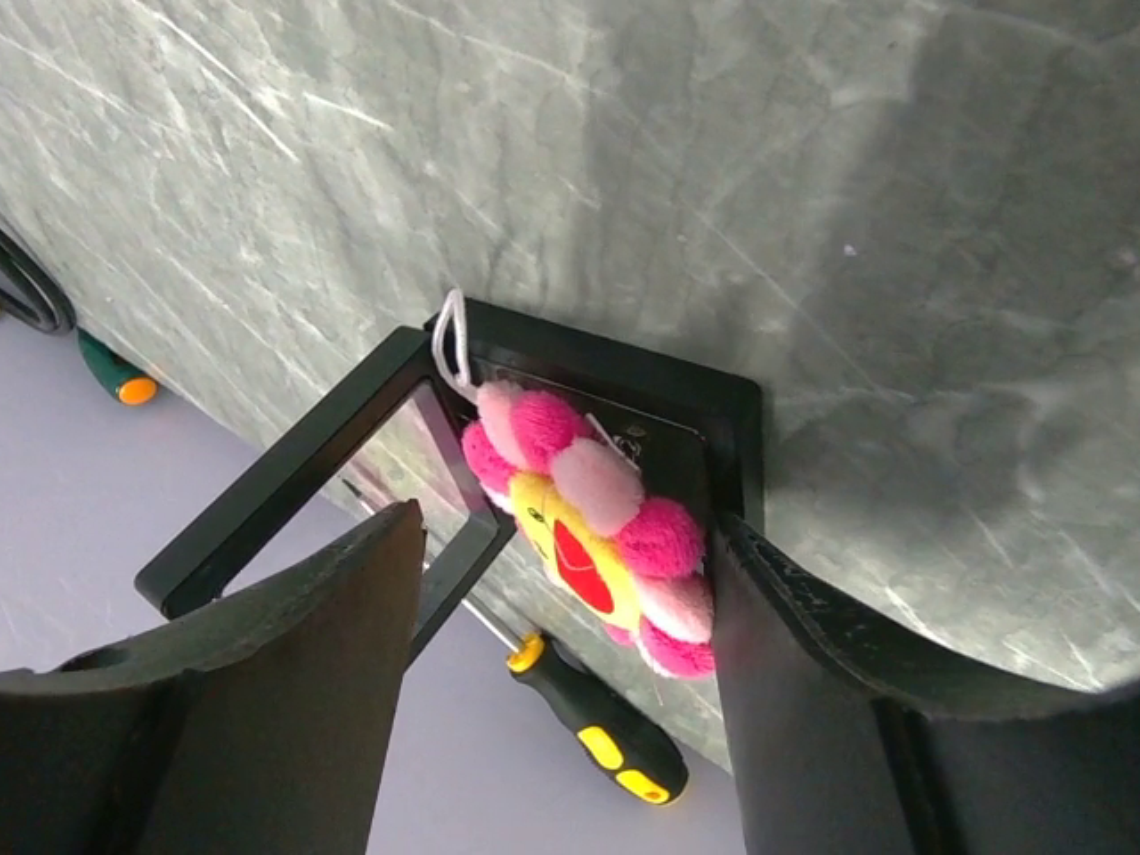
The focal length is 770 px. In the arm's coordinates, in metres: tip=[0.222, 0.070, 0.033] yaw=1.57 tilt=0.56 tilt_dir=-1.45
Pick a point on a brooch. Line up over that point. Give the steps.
Brooch: pixel (601, 544)
Spot straight below the gripper: (563, 522)
Offset right in the image ≈ 0.012 m
Offset up in the image ≈ 0.010 m (measured in the arm's xy plane; from this camera angle, the point appears below the landing spot)
Image right, in the arm's axes = (cos(yaw), sin(yaw)) = (cos(1.57), sin(1.57)) = (0.001, 1.000)
Image up, in the arm's axes = (-sin(yaw), cos(yaw)) = (-1.000, 0.001)
Move = offset right × image right + offset up × image up = 0.012 × (0.001, 1.000) + 0.010 × (-1.000, 0.001) = (-0.010, 0.012) m
Goal = tip + move = (0.222, 0.070) + (-0.010, 0.012) = (0.212, 0.082) m
Length of the move = √((-0.010)² + 0.012²) = 0.016 m
Lined up before moving (within 0.02 m)? 0.016 < 0.02, so yes
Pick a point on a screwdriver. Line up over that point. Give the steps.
Screwdriver: pixel (601, 729)
Spot straight below the gripper: (563, 522)
Offset right in the image ≈ 0.003 m
Offset up in the image ≈ -0.189 m
Image right, in the arm's axes = (cos(yaw), sin(yaw)) = (cos(1.57), sin(1.57)) = (0.001, 1.000)
Image up, in the arm's axes = (-sin(yaw), cos(yaw)) = (-1.000, 0.001)
Move = offset right × image right + offset up × image up = 0.003 × (0.001, 1.000) + (-0.189) × (-1.000, 0.001) = (0.189, 0.003) m
Goal = tip + move = (0.222, 0.070) + (0.189, 0.003) = (0.411, 0.073) m
Length of the move = √(0.189² + 0.003²) = 0.189 m
Lined up before moving (within 0.02 m)? 0.189 ≥ 0.02, so no
